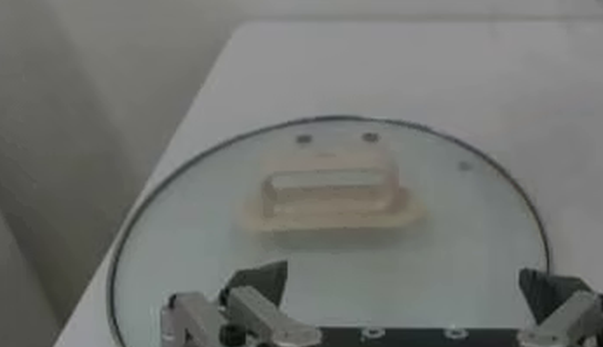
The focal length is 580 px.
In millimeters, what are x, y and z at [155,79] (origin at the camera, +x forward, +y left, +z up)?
(730, 177, 117)

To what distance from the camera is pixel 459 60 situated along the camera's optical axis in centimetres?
56.6

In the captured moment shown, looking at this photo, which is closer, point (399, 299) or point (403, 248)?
point (399, 299)

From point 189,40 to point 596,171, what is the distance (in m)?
0.478

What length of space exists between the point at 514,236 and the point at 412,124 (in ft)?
0.461

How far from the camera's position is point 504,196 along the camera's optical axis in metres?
0.402

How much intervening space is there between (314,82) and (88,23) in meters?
0.309

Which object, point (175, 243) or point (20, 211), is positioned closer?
point (175, 243)

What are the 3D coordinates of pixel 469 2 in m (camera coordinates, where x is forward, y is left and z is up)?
(0.623, -0.191, 0.194)

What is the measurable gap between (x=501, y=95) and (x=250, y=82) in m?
0.238

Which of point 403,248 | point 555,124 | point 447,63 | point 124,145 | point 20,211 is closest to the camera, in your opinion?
point 403,248

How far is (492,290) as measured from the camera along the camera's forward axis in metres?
0.340

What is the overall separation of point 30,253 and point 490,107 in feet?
2.508

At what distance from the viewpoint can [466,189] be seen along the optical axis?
1.348 ft

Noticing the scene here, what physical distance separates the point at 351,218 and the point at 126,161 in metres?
0.534

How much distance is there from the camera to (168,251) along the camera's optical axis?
39.2 cm

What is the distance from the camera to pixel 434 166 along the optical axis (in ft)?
1.423

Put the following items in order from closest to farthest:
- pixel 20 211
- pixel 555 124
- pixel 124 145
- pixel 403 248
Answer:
pixel 403 248, pixel 555 124, pixel 124 145, pixel 20 211

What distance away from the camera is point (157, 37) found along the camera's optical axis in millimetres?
694

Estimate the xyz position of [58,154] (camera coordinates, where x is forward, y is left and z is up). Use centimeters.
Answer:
(81.9, 32.4, 2.8)

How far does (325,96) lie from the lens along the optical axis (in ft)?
1.737

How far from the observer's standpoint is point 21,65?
2.419 ft

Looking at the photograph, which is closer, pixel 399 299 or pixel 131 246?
pixel 399 299
